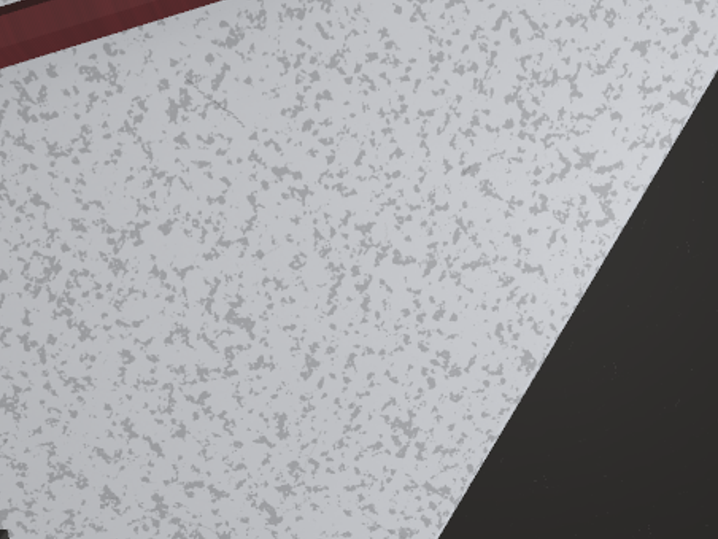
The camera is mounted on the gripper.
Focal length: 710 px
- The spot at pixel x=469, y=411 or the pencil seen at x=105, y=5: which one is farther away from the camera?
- The spot at pixel x=469, y=411.
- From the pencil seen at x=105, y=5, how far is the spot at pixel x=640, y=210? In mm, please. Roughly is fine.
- About 1148 mm.
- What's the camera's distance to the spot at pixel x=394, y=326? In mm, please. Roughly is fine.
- About 168 mm.
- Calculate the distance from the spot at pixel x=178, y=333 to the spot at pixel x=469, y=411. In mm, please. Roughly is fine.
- About 73 mm.
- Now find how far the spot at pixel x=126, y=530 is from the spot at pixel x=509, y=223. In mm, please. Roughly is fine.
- About 117 mm.
